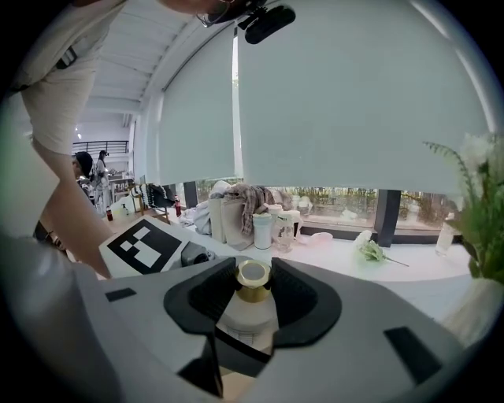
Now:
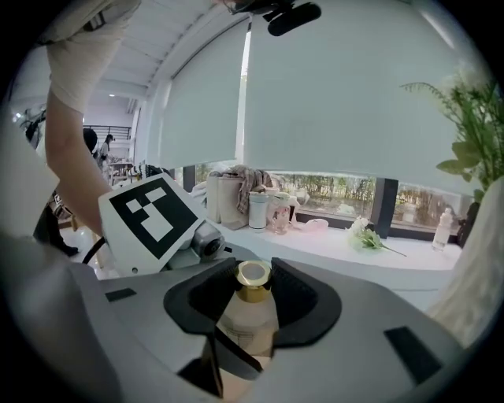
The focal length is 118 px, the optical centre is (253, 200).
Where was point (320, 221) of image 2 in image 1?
[324, 234]
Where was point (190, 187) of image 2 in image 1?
[193, 204]
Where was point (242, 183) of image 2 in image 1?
[244, 204]
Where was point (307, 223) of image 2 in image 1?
[311, 237]
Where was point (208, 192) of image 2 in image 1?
[211, 213]
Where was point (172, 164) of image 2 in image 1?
[173, 180]
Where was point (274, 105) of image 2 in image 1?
[270, 118]
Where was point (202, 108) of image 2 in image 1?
[197, 122]
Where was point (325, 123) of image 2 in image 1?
[325, 136]
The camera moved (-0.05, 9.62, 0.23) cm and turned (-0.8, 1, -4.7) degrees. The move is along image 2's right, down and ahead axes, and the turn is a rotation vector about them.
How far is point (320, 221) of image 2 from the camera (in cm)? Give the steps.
Same point in image 1: (324, 234)
Lens distortion: too large to triangulate
Depth by eye: about 58.8 cm
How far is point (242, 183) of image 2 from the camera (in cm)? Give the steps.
Same point in image 1: (244, 204)
Lens distortion: small
Without the rotation = (244, 204) rotated by (0.8, -1, 4.7) degrees = (242, 202)
Disparity in y = 202 - 183 = 19 px
Pixels from centre = 202 - 200 = 2 px
Depth = (focal length * move down - pixels from centre * move ahead) / disparity = (118 * 9.62 - 2 * 0.23) / 19 = (1135.16 - 0.46) / 19 = 1134.7 / 19 = 59.7 cm
